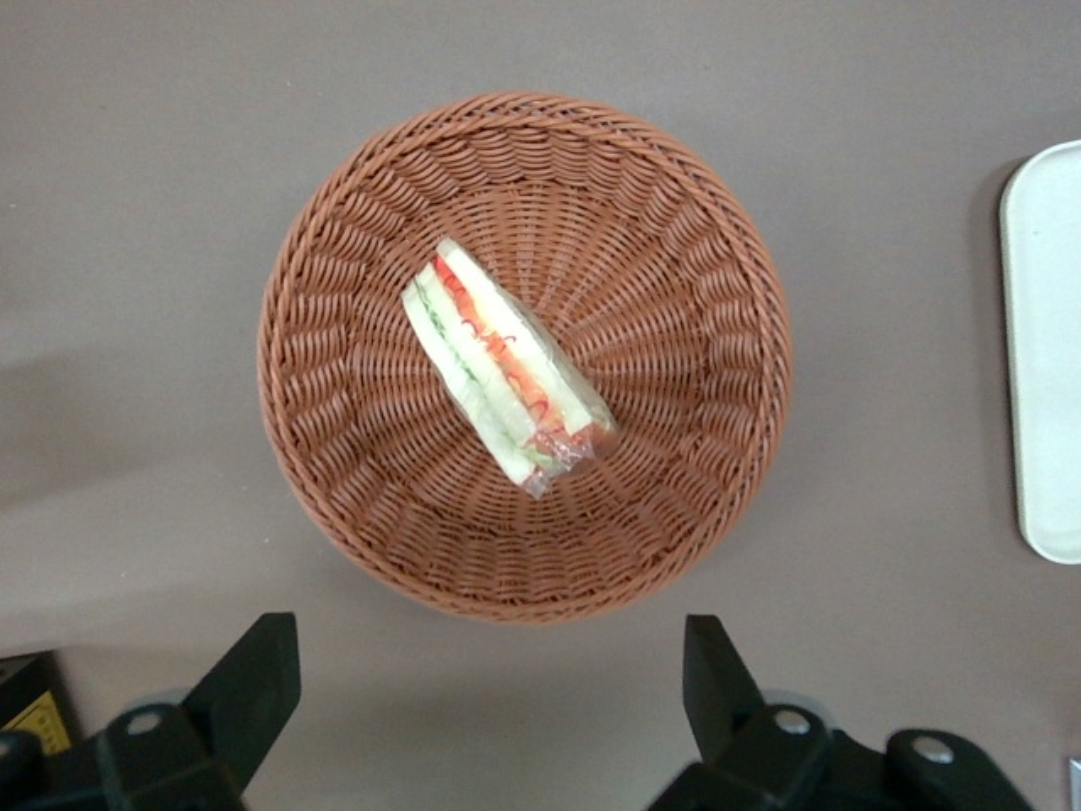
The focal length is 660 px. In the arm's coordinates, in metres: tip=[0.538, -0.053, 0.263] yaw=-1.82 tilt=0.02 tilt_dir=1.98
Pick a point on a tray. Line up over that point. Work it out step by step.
Tray: at (1048, 352)
Going straight down, the gripper lands at: (519, 483)
Offset right in the image ≈ 0.327 m
Offset up in the image ≈ 0.042 m
Image right, in the arm's axes = (cos(yaw), sin(yaw)) = (cos(-1.82), sin(-1.82)) = (-0.247, -0.969)
Image up, in the arm's axes = (-sin(yaw), cos(yaw)) = (0.969, -0.247)
Move = offset right × image right + offset up × image up = 0.327 × (-0.247, -0.969) + 0.042 × (0.969, -0.247) = (-0.040, -0.327) m
New position = tip + move = (0.538, -0.053) + (-0.040, -0.327) = (0.498, -0.380) m
Length of the move = √((-0.040)² + (-0.327)²) = 0.329 m
Lined up before the move (within 0.02 m)? 0.329 ≥ 0.02, so no
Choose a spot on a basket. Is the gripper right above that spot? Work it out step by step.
Basket: at (600, 304)
Going straight down, the gripper lands at: (519, 483)
Offset right in the image ≈ 0.044 m
Offset up in the image ≈ 0.075 m
Image right, in the arm's axes = (cos(yaw), sin(yaw)) = (cos(-1.82), sin(-1.82)) = (-0.247, -0.969)
Image up, in the arm's axes = (-sin(yaw), cos(yaw)) = (0.969, -0.247)
Move = offset right × image right + offset up × image up = 0.044 × (-0.247, -0.969) + 0.075 × (0.969, -0.247) = (0.062, -0.061) m
New position = tip + move = (0.538, -0.053) + (0.062, -0.061) = (0.600, -0.114) m
Length of the move = √(0.062² + (-0.061)²) = 0.087 m
Lined up (within 0.02 m)? 0.087 ≥ 0.02, so no
